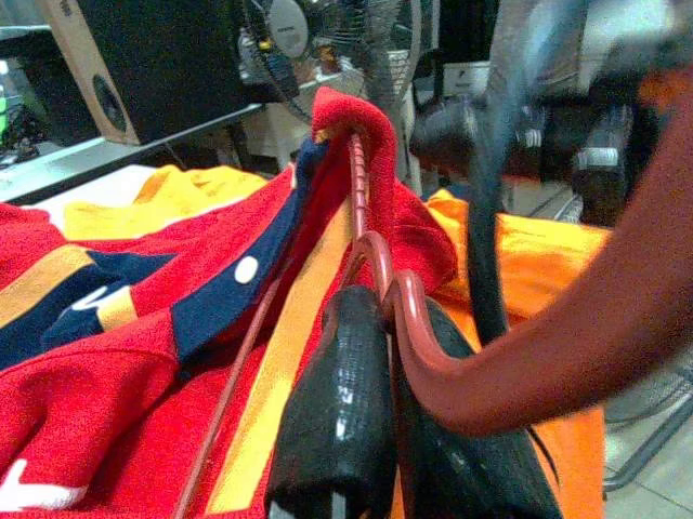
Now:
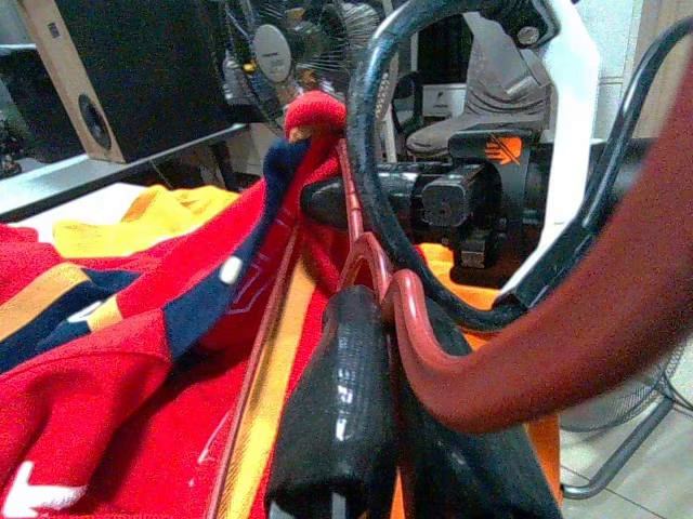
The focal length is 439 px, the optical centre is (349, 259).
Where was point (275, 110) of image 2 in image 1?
[292, 89]
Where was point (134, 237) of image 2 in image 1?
[145, 219]
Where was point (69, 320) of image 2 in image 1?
[74, 307]
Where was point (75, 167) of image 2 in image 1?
[91, 149]
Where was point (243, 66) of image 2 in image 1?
[258, 43]
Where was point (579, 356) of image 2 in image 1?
on the gripper
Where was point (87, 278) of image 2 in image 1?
[92, 261]
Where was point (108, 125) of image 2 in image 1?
[123, 108]
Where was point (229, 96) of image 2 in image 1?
[244, 76]
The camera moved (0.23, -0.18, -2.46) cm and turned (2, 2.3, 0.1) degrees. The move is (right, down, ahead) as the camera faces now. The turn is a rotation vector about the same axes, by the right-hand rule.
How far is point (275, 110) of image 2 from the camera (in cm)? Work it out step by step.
Same point in image 1: (292, 89)
Lens distortion: small
Without the rotation = (292, 89) rotated by (-2, -2.3, -0.1) degrees = (275, 106)
Shift in y = 106 - 110 = -4 px, too small to triangulate
Depth ≈ 93.2 cm
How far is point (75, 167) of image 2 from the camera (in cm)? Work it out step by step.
Same point in image 1: (91, 149)
Lens distortion: small
Without the rotation = (91, 149) rotated by (-2, -2.3, -0.1) degrees = (69, 163)
Shift in x = 69 - 75 = -6 px, too small to triangulate
Depth ≈ 95.3 cm
